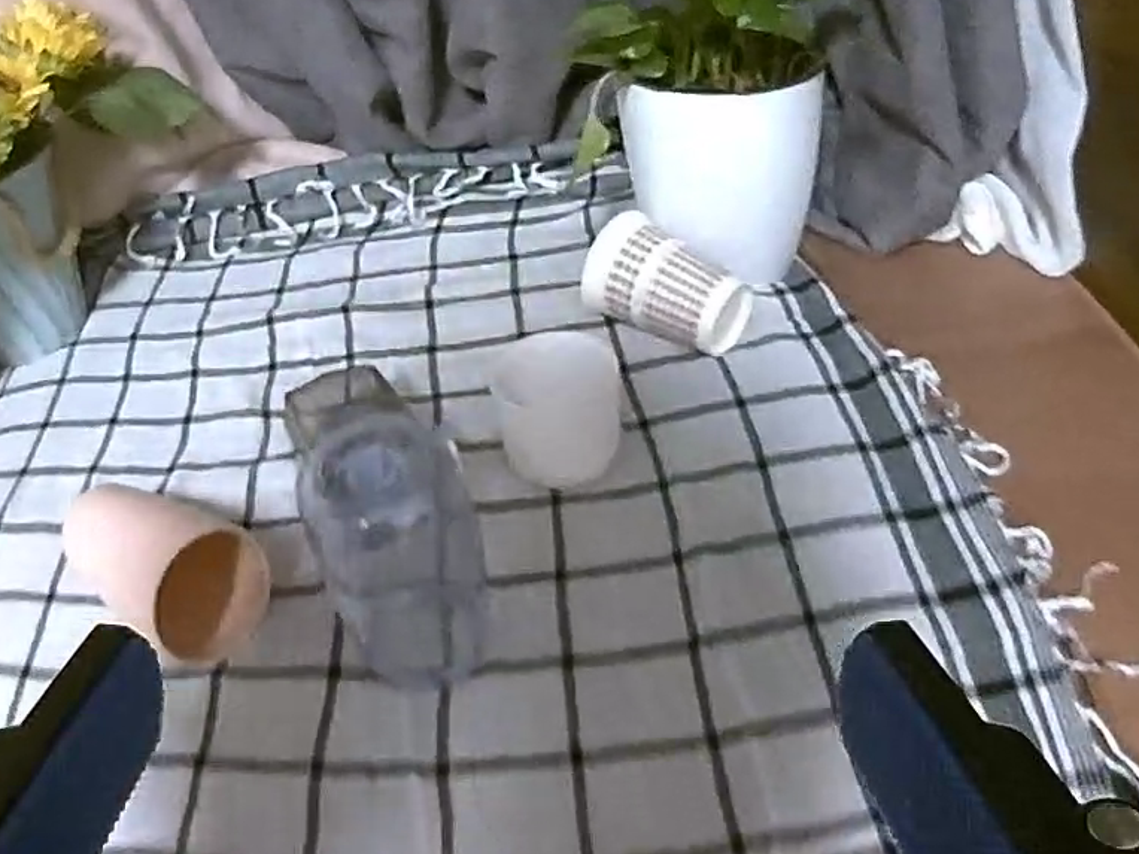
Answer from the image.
To get to the sunflower vase in this view, which way must the white plant pot @ x=722, y=173 slide, left or right? Answer: left
Direction check: does moving the white perforated cup to the sunflower vase mean going left or right in the image? Answer: left
Is the white perforated cup narrow enough to fit between gripper fingers that open to 3 centimeters? Answer: No.
hey, quick one: if someone slid the white plant pot @ x=722, y=173 over to the checked cloth @ x=634, y=784, would it be getting closer to the camera or farther from it? Answer: closer
